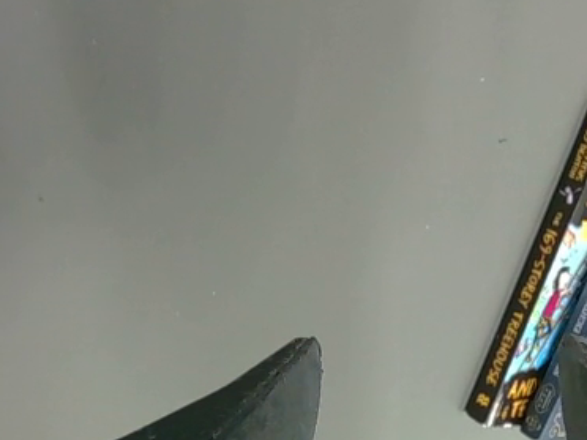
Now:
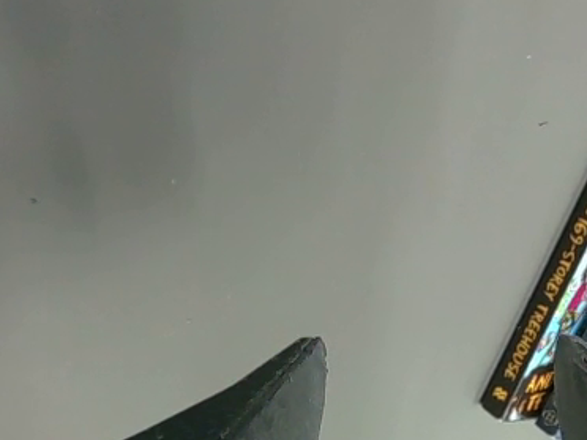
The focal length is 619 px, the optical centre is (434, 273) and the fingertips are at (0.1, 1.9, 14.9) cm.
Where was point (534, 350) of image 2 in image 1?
[512, 357]
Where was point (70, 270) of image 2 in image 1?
[67, 266]
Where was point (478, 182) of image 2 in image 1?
[445, 193]
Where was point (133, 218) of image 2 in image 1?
[123, 220]
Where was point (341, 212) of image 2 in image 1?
[317, 219]
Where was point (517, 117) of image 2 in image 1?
[482, 133]
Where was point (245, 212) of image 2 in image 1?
[227, 218]
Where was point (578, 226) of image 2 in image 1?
[546, 236]
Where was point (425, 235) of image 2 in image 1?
[397, 242]
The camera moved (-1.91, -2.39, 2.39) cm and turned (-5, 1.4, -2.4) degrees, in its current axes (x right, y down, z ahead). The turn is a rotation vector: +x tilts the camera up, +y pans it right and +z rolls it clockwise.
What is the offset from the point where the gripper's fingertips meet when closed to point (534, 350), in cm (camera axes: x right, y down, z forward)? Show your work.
In image 1: (512, 357)
Lens distortion: small
With the camera's turn undone = (512, 357) rotated by (5, -1.4, 2.4) degrees = (494, 305)
Disparity in y = 305 - 350 = -45 px
Pixels from centre = 305 - 273 = 32 px
Depth = (focal length * move down - pixels from centre * move ahead) / disparity = (619 * (-2.39) - 32 * 2.39) / (-45) = (-1479.41 - 76.48) / (-45) = -1555.89 / (-45) = 34.6 cm
Right of the camera = (x - centre x) * depth / focal length = (534 - 434) * 34.6 / 619 = 5.6 cm
Down from the camera = (y - centre y) * depth / focal length = (350 - 273) * 34.6 / 619 = 4.3 cm
Offset = (right, down, depth) - fingertips = (5.6, 4.3, 34.6) - (0.1, 1.9, 14.9) = (5.5, 2.4, 19.7) cm
Between the fingers? no
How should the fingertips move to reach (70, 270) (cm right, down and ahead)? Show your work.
In image 1: (67, 266)
Lens distortion: small
With the camera's turn undone = (67, 266) rotated by (5, -1.4, 2.4) degrees = (46, 195)
Disparity in y = 195 - 270 = -75 px
Pixels from centre = 195 - 273 = -78 px
Depth = (focal length * move down - pixels from centre * move ahead) / disparity = (619 * (-2.39) - (-78) * 2.39) / (-75) = (-1479.41 - (-186.42)) / (-75) = -1292.99 / (-75) = 17.2 cm
Right of the camera = (x - centre x) * depth / focal length = (70 - 434) * 17.2 / 619 = -10.1 cm
Down from the camera = (y - centre y) * depth / focal length = (270 - 273) * 17.2 / 619 = -0.1 cm
Offset = (right, down, depth) - fingertips = (-10.1, -0.1, 17.2) - (0.1, 1.9, 14.9) = (-10.2, -2.0, 2.3) cm
Between the fingers? no
